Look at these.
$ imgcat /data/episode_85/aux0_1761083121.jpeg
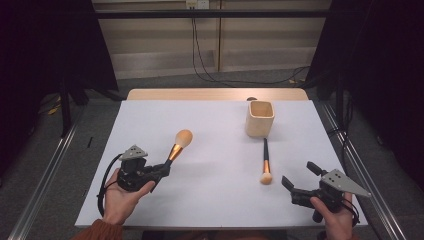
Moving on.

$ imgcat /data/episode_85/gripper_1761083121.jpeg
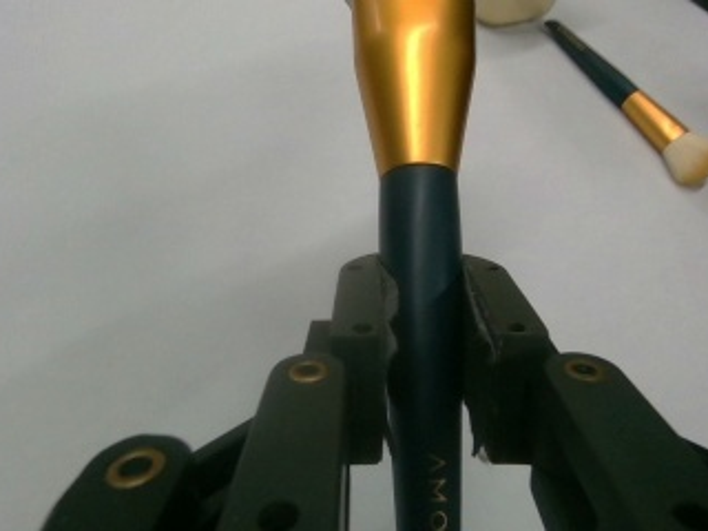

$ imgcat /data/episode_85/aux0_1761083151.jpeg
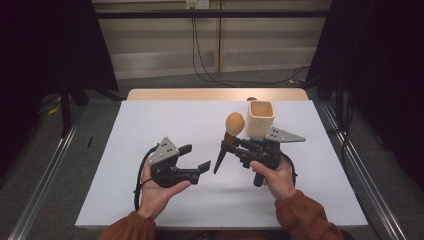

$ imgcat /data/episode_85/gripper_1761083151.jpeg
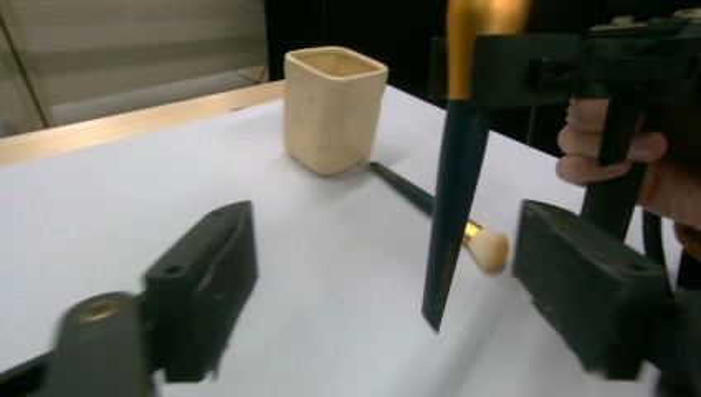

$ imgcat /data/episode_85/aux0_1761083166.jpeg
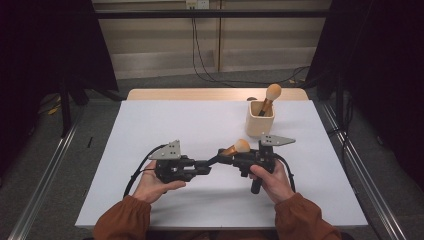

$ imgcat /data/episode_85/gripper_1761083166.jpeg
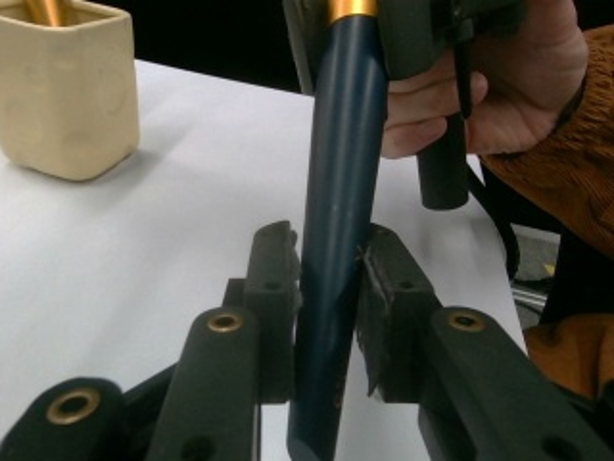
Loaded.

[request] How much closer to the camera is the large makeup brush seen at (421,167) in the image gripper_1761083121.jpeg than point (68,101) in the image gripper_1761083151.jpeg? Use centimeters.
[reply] 119.3 centimetres
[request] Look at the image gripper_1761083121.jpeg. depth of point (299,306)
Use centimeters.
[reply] 20.7 centimetres
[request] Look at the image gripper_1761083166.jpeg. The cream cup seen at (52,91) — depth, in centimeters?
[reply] 25.2 centimetres
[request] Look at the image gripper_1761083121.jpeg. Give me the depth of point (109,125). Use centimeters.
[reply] 24.0 centimetres
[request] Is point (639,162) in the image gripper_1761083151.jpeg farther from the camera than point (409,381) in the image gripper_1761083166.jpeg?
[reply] yes
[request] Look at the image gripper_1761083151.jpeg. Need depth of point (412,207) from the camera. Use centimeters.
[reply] 36.4 centimetres
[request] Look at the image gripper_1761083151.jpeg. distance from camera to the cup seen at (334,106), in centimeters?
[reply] 32.8 centimetres
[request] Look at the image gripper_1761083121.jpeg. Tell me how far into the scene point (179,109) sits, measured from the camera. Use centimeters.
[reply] 25.5 centimetres
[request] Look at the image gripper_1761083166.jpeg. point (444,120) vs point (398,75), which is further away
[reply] point (444,120)
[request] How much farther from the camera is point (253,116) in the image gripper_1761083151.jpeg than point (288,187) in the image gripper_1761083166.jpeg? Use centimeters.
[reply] 11.8 centimetres
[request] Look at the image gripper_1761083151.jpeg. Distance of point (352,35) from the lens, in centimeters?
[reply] 122.4 centimetres
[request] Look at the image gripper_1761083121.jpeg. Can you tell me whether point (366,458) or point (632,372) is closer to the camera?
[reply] point (366,458)
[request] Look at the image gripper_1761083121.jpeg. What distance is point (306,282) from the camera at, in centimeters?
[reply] 21.4 centimetres
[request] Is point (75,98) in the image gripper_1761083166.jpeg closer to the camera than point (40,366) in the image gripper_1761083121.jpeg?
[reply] no
